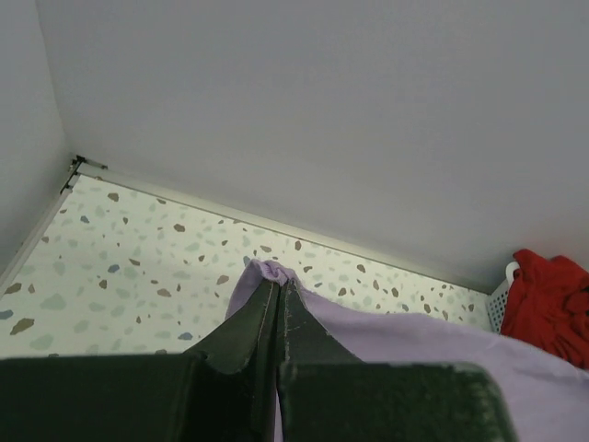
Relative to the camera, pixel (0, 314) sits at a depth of 44.2 centimetres.
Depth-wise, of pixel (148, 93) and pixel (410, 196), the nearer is pixel (148, 93).
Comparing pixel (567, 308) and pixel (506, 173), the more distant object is pixel (567, 308).
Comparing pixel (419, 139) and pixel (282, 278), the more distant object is pixel (419, 139).
